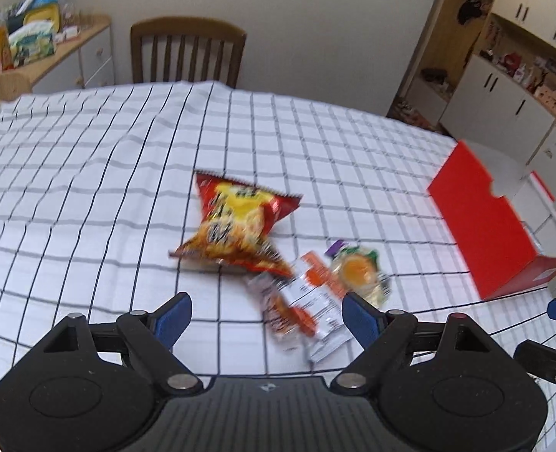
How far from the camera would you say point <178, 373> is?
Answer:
Around 6.2 cm.
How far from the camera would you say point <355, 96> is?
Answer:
Around 122.3 cm.
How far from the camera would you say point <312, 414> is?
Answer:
Around 5.0 cm.
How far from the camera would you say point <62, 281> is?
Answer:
Around 20.9 cm.
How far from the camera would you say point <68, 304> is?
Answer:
Around 19.8 cm.
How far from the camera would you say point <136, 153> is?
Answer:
Around 33.4 cm.
